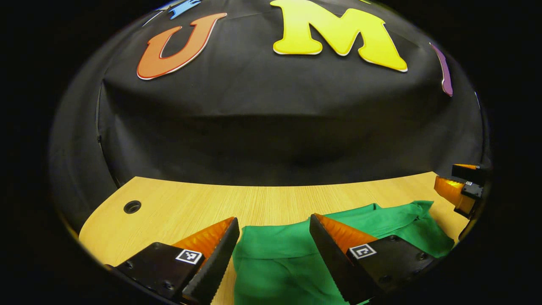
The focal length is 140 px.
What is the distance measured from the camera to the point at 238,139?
24.4 cm

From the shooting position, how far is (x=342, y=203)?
19.1cm

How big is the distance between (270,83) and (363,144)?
23.5cm

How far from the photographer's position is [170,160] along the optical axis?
273 millimetres

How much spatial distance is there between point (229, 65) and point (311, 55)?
0.150 meters

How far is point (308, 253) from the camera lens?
0.112 metres

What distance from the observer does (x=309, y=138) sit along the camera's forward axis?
24.0 centimetres

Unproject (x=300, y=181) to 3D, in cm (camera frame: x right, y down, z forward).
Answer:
(6.2, 6.5, 27.4)

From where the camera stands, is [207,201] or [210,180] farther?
[210,180]

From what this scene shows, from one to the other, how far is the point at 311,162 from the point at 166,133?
0.332 metres

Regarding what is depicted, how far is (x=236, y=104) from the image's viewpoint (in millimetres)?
209

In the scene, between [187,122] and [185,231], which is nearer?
[185,231]

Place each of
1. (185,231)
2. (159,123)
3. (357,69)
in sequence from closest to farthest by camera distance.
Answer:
(185,231)
(357,69)
(159,123)

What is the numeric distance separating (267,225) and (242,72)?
0.887ft

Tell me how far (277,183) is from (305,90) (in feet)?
0.689

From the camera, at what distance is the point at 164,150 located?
0.262 metres

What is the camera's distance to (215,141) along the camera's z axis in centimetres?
24.7

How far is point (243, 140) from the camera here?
0.244 metres

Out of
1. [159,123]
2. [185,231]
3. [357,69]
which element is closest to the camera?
[185,231]

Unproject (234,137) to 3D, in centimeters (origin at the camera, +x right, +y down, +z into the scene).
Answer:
(-6.5, -3.5, 24.2)

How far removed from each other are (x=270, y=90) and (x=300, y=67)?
72 millimetres

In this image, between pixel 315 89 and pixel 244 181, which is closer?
pixel 315 89

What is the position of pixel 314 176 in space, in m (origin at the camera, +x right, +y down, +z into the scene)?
(0.093, 0.053, 0.271)
